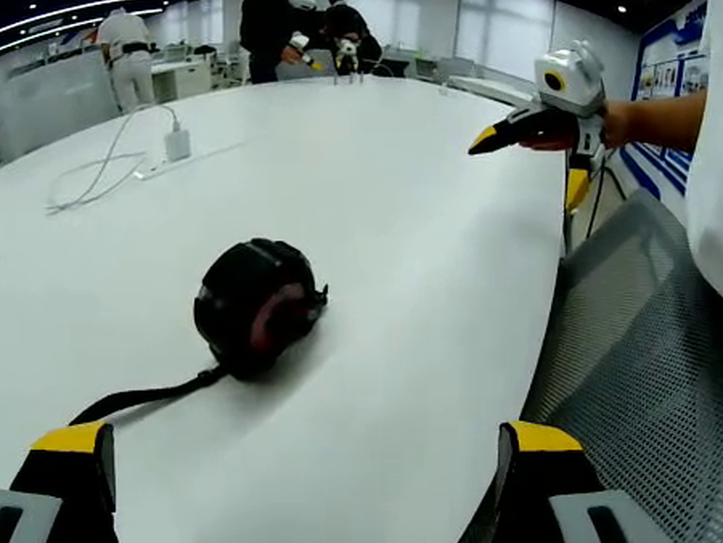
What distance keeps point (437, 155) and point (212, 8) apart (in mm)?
6633

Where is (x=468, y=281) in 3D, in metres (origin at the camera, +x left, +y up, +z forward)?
(-0.113, -0.011, 0.347)

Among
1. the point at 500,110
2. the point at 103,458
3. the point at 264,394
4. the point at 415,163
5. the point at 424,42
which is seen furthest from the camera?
the point at 424,42

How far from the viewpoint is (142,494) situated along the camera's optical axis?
0.142 m

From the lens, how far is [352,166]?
0.553 m

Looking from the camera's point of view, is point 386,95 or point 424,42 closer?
point 386,95

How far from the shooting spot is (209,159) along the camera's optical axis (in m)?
0.528

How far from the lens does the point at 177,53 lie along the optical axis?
3.933 meters

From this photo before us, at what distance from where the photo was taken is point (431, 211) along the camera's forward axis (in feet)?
1.504

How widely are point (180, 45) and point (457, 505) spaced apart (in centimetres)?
596.9

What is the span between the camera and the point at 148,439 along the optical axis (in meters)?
0.171

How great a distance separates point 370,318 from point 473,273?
14.0 centimetres

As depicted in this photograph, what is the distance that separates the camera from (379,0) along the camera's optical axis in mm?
4558

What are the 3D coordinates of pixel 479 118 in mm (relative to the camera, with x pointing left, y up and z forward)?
(-447, 556, 1110)

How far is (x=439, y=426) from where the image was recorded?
0.713 ft

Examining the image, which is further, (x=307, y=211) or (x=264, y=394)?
(x=307, y=211)

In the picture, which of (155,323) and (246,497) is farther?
(155,323)

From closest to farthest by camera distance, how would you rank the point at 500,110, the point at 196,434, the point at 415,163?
the point at 196,434, the point at 415,163, the point at 500,110

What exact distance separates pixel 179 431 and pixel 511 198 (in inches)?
22.80

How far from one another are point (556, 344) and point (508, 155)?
0.610 meters

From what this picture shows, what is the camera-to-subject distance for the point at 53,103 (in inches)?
24.53

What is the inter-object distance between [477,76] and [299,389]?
552.2 centimetres

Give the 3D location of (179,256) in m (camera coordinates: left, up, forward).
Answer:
(0.190, 0.016, 0.320)
